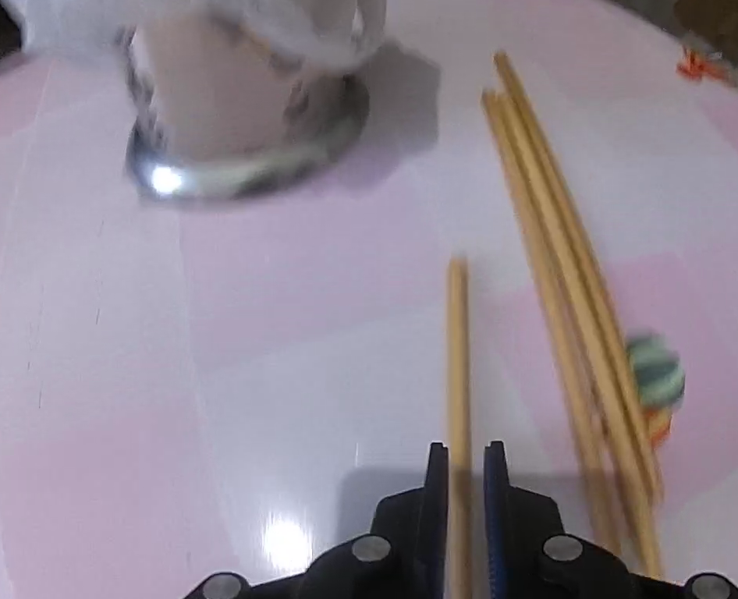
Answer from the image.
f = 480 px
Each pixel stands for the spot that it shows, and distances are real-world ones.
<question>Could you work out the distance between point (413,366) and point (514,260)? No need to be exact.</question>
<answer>~6 cm.</answer>
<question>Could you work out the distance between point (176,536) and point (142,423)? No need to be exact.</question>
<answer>~4 cm.</answer>
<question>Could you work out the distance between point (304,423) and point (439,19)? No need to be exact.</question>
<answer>~26 cm.</answer>
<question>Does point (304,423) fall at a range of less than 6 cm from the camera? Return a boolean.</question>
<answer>False</answer>
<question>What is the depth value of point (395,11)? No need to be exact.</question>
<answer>~27 cm.</answer>
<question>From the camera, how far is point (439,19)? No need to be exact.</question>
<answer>~27 cm.</answer>
